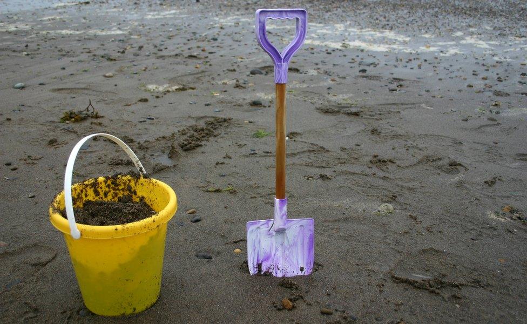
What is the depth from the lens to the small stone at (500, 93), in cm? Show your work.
Opposite edges: (492, 92), (509, 94)
Real span across the view: about 19.0 cm
Span in pixels = sqrt((509 - 492)^2 + (94 - 92)^2) = 17 px
Focal length: about 460 px
Depth = focal length * real span / span in pixels = 460 * 19.0 / 17 = 514.1 cm
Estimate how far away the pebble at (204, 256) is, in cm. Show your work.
Opposite edges: (195, 255), (212, 256)
Real span across the view: about 8.8 cm
Span in pixels = sqrt((212 - 195)^2 + (256 - 255)^2) = 17 px
Depth = focal length * real span / span in pixels = 460 * 8.8 / 17 = 238.1 cm
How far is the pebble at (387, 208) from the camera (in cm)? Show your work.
Opposite edges: (377, 209), (394, 209)
Real span across the view: about 10.5 cm
Span in pixels = 394 - 377 = 17 px
Depth = focal length * real span / span in pixels = 460 * 10.5 / 17 = 284.1 cm
